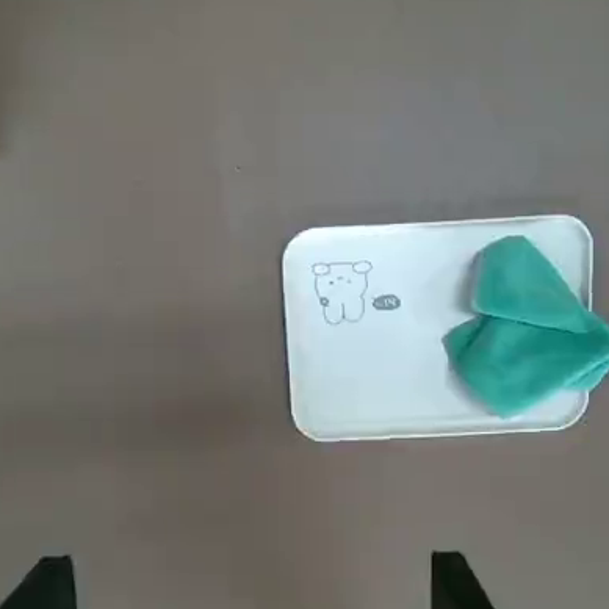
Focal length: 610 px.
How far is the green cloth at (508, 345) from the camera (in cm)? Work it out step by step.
Physical span: about 13.0 cm
Edges: (468, 384), (568, 290)
Span in pixels = sqrt((568 - 468)^2 + (384 - 290)^2) = 137 px
Distance from the camera = focal length * physical span / span in pixels = 610 * 13.0 / 137 = 57.9 cm
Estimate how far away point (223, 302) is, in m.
0.623
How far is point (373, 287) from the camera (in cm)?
61.4
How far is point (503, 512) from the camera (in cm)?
65.2
